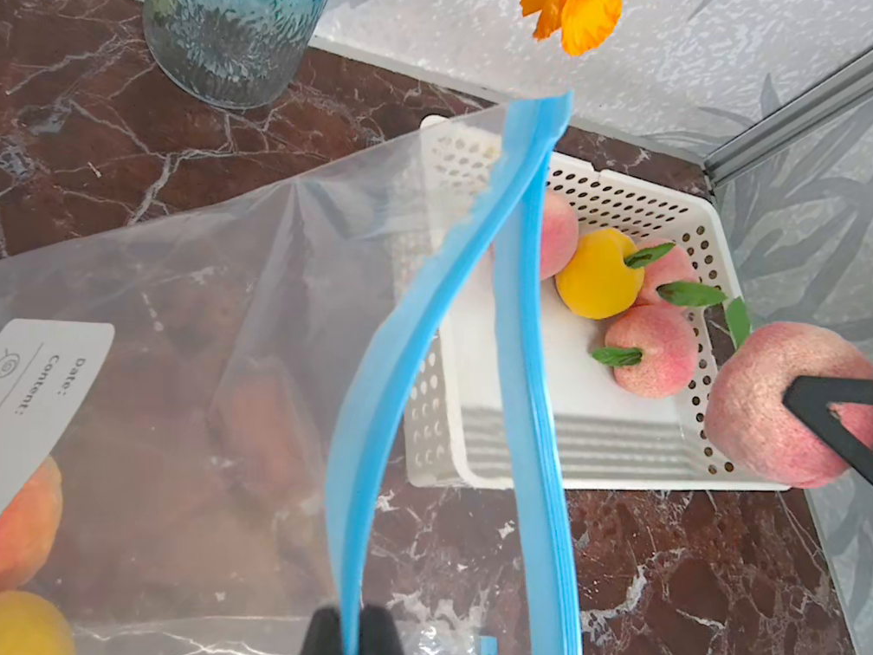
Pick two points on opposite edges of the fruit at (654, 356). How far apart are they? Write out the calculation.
Physical size ≈ 7.9 cm
Opposite edges: (639, 306), (666, 397)
Apparent size = √((666 − 639)² + (397 − 306)²) = 95 px
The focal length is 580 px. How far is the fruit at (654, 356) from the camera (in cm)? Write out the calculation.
Distance from the camera = focal length × physical size / apparent size = 580 × 7.9 / 95 = 48.2 cm
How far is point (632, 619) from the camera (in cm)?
46.6
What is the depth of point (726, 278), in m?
0.548
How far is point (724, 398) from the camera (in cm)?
30.4
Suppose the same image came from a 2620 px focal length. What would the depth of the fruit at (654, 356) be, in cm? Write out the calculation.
Distance from the camera = focal length × physical size / apparent size = 2620 × 7.9 / 95 = 217.9 cm
